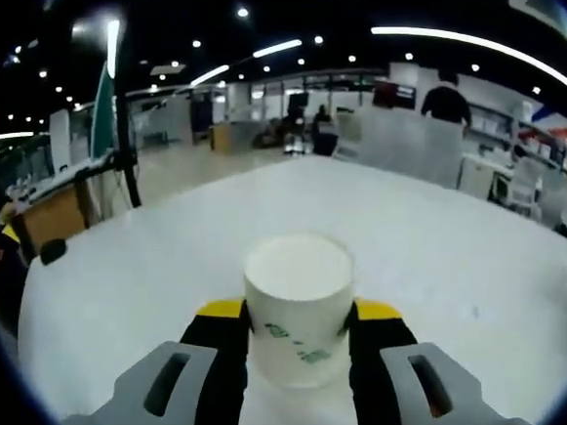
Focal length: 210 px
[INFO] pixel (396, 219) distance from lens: 0.40 meters
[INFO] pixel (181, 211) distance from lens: 0.45 meters
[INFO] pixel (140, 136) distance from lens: 4.80 meters
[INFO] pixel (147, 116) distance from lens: 4.62 meters
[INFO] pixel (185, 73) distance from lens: 4.35 meters
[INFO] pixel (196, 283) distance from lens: 0.25 meters
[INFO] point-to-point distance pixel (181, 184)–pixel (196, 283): 3.40 meters
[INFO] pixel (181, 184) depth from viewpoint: 3.18 meters
